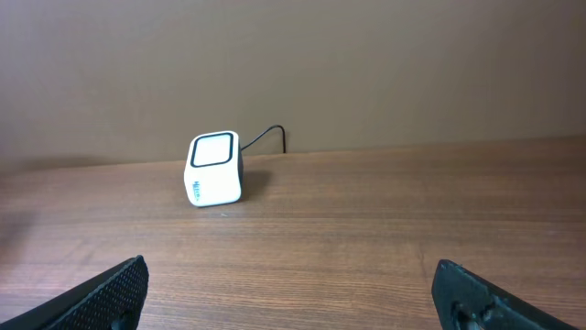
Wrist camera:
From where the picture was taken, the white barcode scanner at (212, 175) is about 47.5 centimeters away.
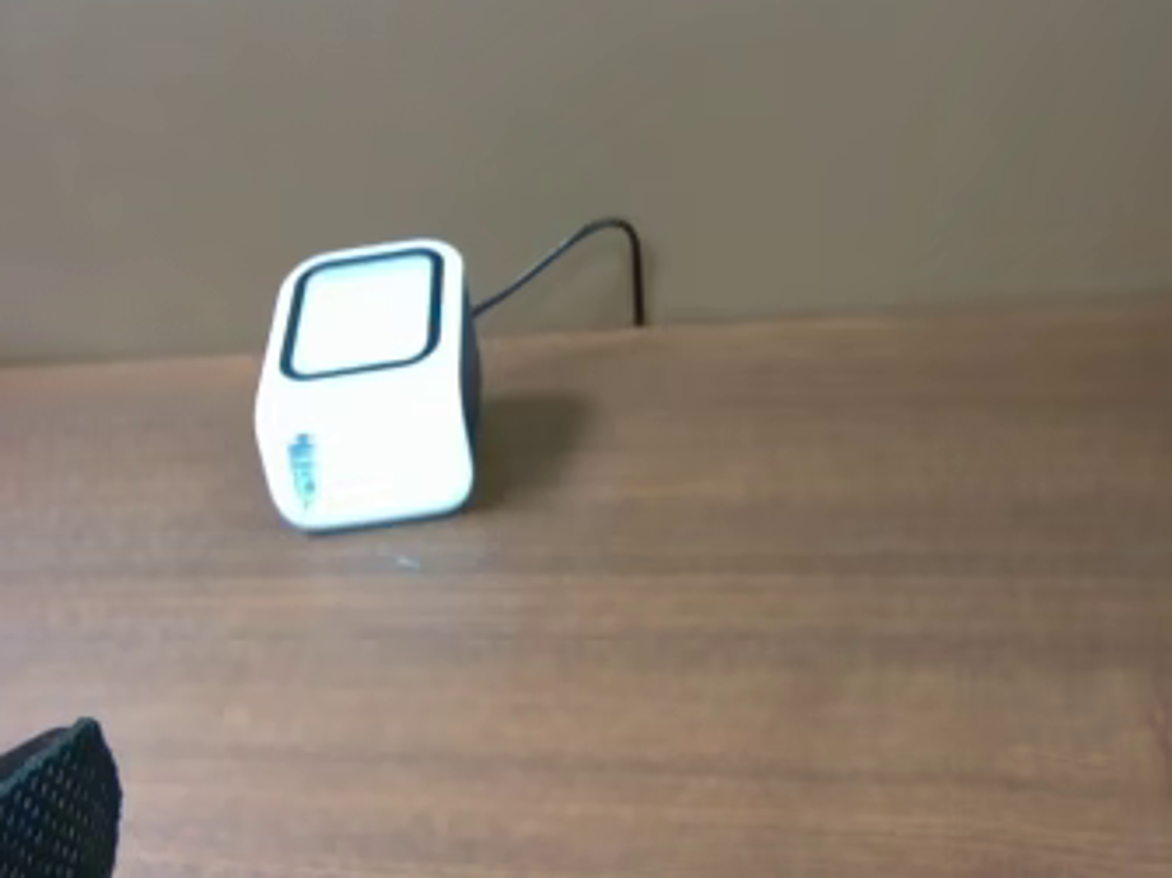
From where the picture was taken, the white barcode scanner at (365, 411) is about 47.5 centimeters away.
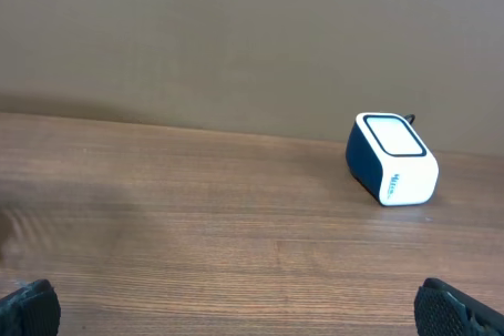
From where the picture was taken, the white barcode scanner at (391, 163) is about 45.8 centimeters away.
